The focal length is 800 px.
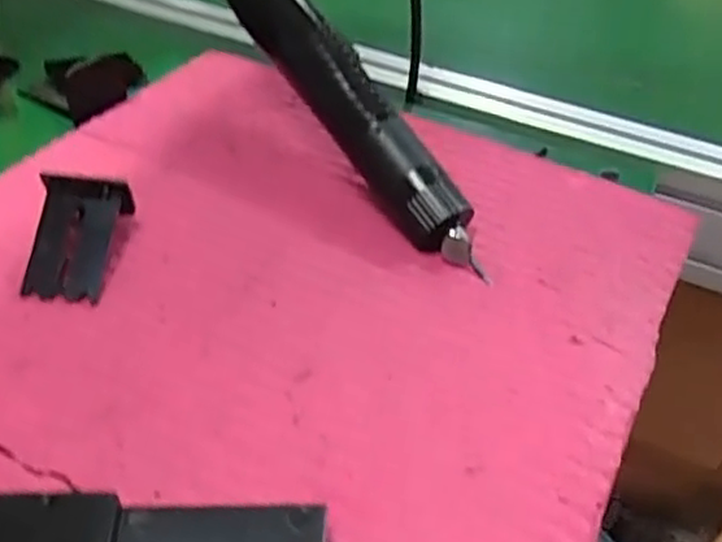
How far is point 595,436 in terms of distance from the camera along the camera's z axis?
0.318 meters

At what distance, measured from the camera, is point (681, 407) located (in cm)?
90.5

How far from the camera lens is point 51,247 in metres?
0.350

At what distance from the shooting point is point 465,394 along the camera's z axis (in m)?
0.326

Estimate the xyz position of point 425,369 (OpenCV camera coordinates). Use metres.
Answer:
(0.026, 0.041, 0.332)

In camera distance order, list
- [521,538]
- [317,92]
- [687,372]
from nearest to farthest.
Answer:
1. [521,538]
2. [317,92]
3. [687,372]

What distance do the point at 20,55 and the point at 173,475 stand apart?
38.9 cm

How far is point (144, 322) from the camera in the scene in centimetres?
33.6

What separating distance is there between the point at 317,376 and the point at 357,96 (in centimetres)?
15.2

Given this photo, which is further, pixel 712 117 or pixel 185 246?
pixel 712 117

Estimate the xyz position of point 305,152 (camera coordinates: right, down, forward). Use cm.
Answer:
(-3.1, -6.6, 44.8)

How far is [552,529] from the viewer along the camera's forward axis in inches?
11.20

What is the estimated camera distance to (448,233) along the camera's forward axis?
1.266 ft

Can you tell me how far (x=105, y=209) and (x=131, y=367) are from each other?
81 mm

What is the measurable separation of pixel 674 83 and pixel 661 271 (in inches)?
35.76

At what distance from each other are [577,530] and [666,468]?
747 millimetres

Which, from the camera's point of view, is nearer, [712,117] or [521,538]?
[521,538]

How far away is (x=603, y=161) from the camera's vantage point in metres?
0.489

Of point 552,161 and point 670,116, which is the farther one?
point 670,116

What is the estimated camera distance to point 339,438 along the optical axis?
305mm

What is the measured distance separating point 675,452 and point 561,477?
0.719m

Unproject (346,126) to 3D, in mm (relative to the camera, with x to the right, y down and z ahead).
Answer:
(-8, -74, 411)

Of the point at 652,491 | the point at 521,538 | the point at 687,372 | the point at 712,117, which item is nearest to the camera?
the point at 521,538
